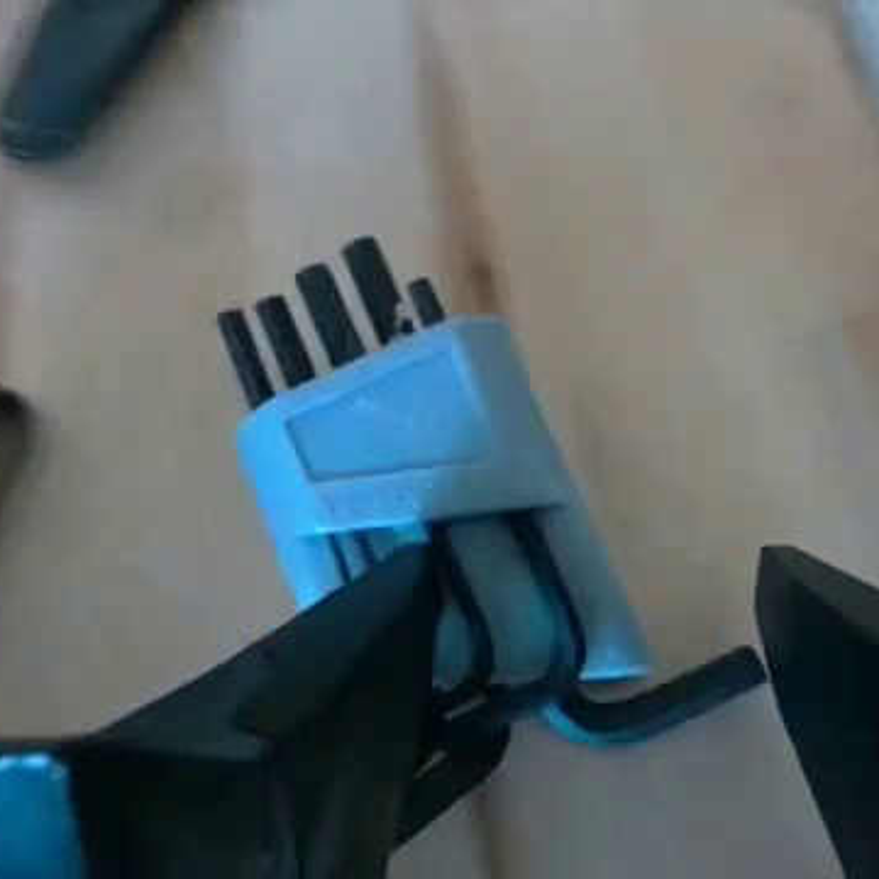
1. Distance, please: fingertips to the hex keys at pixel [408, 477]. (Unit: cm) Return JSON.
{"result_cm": 3.1}
